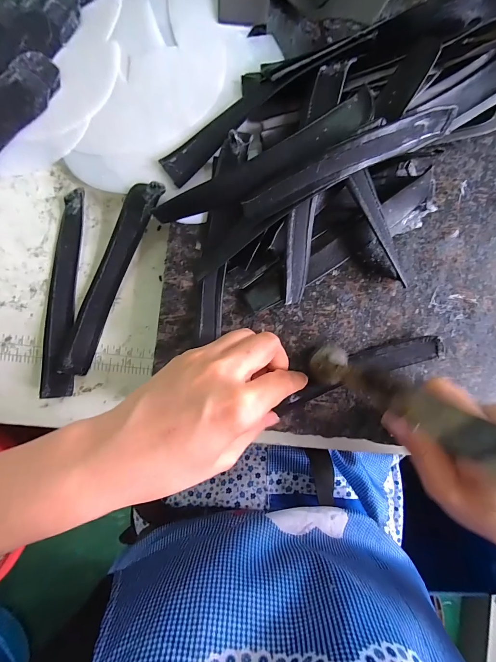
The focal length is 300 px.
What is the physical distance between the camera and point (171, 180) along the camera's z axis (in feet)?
0.73

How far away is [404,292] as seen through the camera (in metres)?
0.24

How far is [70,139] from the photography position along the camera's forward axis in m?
0.23

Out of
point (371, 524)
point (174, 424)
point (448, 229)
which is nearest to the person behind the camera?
point (174, 424)

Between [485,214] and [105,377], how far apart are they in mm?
348

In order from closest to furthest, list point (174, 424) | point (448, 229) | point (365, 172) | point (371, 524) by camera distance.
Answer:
point (174, 424), point (365, 172), point (448, 229), point (371, 524)

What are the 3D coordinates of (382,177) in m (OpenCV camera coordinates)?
(0.104, -0.119, 0.229)

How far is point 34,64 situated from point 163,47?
3.91 inches

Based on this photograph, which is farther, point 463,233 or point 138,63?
point 463,233

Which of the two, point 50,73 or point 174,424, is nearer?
point 174,424

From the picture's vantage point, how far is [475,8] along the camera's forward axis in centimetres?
20.6

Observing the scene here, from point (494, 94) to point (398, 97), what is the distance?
90 millimetres

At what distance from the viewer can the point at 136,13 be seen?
22.2cm

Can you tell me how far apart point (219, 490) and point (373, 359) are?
0.21 meters

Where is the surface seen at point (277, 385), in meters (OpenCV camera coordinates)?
(0.018, 0.033, 0.183)

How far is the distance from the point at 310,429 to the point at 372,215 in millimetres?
172

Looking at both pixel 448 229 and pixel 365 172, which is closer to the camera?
pixel 365 172

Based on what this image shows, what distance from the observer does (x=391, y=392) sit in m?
0.15

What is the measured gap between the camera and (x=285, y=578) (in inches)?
9.94

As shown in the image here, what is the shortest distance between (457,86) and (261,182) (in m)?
0.16

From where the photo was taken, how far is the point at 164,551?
24.4 cm

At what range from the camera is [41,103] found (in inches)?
8.98

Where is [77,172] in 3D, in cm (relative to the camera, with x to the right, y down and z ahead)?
(-13.4, -12.5, 23.3)
